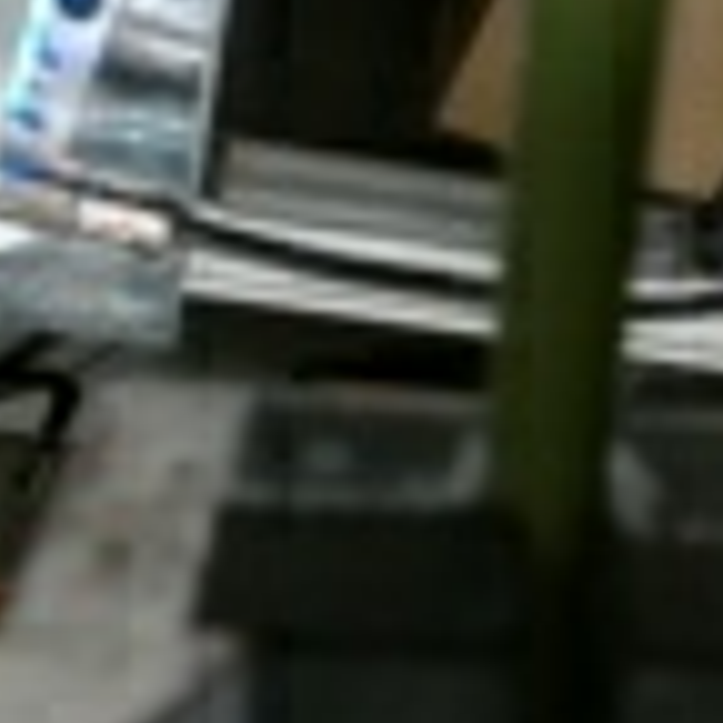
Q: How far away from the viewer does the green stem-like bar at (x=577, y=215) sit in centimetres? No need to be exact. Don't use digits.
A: Six centimetres
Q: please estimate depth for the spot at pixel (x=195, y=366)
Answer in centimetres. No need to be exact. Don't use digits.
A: One hundred eighty-one centimetres
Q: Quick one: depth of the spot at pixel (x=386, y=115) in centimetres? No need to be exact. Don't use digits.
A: One hundred sixty-eight centimetres
